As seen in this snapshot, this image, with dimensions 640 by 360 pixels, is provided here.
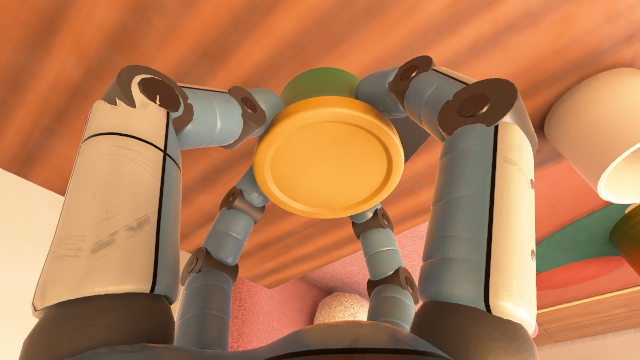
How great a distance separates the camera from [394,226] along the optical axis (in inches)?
16.29

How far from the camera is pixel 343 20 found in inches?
8.82

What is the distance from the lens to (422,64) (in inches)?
3.62

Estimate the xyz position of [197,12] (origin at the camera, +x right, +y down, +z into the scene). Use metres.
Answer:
(-0.094, -0.129, 0.219)

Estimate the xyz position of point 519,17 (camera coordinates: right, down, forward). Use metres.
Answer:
(0.157, -0.128, 0.224)

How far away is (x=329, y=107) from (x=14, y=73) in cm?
31.9

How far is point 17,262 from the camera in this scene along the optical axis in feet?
2.798

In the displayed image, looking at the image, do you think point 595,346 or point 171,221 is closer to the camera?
point 171,221

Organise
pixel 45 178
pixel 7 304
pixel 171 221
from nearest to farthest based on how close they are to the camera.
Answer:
pixel 171 221, pixel 45 178, pixel 7 304

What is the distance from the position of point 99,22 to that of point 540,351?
199.96 inches

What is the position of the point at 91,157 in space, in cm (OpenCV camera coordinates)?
(-4.2, -0.4, 5.2)

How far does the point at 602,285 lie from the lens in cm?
241.8

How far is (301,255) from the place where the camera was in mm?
466

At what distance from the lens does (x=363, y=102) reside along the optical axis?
107 mm

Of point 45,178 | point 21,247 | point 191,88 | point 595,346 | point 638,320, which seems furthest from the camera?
point 595,346

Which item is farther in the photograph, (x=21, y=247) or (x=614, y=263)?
(x=614, y=263)

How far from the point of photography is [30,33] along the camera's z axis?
0.228 m

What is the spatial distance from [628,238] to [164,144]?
2.526 metres

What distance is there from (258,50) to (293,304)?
3.543 feet

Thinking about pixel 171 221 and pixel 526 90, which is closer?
pixel 171 221

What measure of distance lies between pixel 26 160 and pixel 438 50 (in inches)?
17.58

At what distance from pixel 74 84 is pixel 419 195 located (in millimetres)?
384

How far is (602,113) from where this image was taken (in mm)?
233
